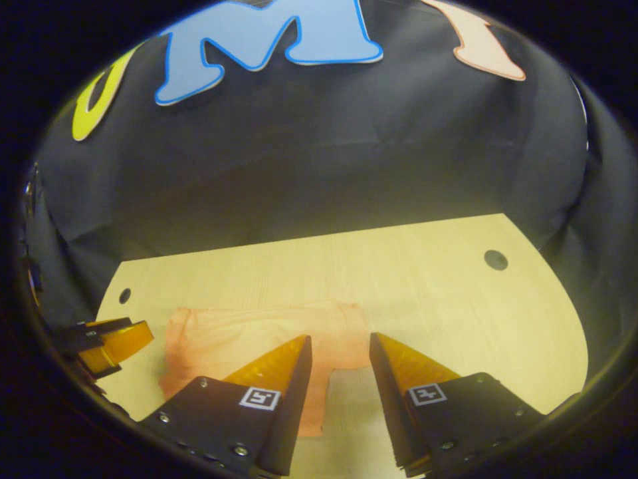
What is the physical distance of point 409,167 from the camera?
34.8cm

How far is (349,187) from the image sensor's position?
37.8cm

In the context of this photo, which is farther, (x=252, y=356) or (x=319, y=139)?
(x=319, y=139)

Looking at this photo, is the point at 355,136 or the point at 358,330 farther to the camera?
the point at 355,136

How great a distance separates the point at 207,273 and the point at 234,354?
214mm

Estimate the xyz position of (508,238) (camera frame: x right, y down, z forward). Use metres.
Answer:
(0.414, -0.007, 0.332)

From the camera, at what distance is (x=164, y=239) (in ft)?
1.40

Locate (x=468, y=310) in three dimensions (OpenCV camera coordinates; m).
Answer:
(0.221, 0.120, 0.245)

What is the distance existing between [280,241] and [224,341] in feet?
0.85

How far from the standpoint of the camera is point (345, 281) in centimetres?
34.1

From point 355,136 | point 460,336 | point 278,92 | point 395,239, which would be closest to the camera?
point 460,336

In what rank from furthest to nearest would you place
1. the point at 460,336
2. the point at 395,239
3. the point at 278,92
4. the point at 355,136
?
the point at 395,239, the point at 355,136, the point at 278,92, the point at 460,336

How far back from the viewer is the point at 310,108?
0.28 m

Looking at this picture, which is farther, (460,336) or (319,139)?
(319,139)

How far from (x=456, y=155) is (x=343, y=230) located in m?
0.29

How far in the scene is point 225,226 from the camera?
422 mm

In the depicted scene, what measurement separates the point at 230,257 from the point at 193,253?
0.401 feet

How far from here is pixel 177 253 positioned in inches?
18.08

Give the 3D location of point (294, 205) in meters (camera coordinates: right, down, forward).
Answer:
(-0.048, -0.074, 0.400)

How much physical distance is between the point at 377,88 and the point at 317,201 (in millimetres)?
259

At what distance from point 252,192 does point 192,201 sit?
0.13m

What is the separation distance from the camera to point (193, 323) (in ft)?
0.96

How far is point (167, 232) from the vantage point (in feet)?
1.36
